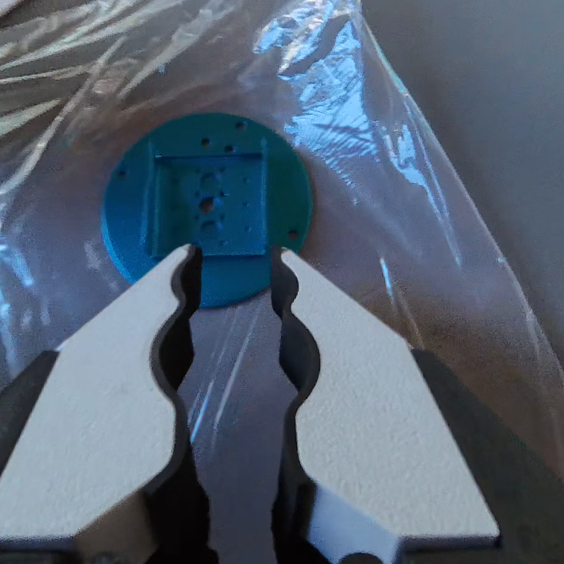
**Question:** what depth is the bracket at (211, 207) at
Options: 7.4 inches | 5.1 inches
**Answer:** 7.4 inches

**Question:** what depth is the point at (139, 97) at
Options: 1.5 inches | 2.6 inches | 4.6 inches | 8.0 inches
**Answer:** 8.0 inches

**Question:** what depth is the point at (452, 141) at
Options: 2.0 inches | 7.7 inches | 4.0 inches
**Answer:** 7.7 inches

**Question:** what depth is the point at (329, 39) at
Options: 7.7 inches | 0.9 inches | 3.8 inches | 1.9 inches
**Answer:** 7.7 inches

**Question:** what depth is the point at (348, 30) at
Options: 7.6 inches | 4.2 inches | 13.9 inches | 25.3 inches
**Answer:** 7.6 inches

